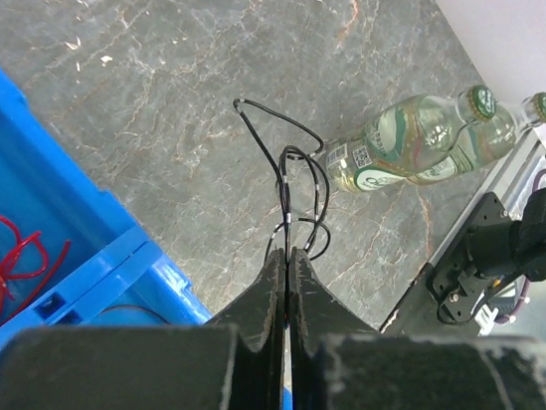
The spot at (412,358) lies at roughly 0.03 meters from the camera.
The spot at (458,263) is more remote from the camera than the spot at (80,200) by 0.22 meters.
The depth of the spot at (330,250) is 0.39 meters.
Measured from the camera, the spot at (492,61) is 0.61 meters away.
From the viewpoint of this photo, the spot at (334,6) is 0.47 meters away.
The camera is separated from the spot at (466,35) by 0.61 meters.
